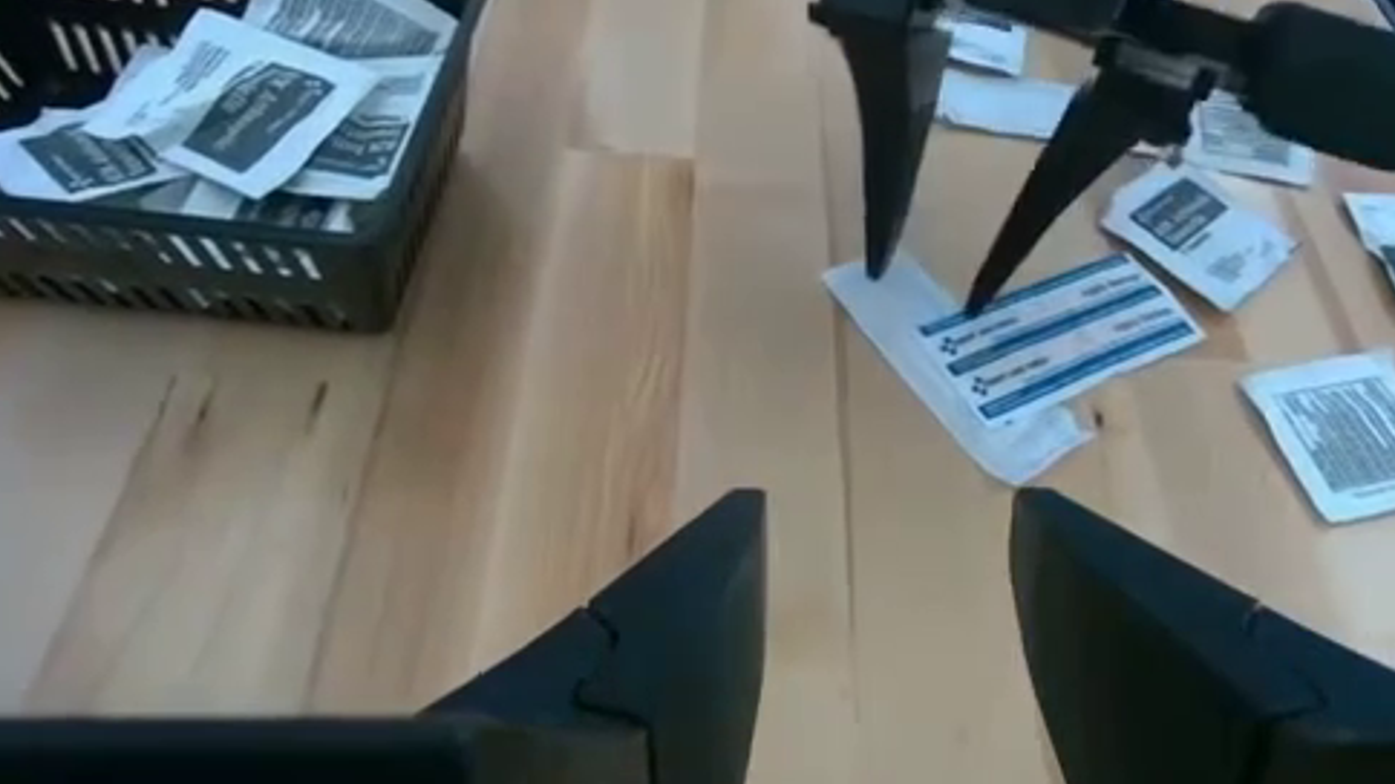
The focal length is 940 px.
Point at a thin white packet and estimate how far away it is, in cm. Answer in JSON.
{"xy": [1217, 246], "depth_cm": 32.1}
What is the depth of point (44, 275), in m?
0.229
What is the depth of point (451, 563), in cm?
22.2
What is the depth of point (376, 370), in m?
0.251
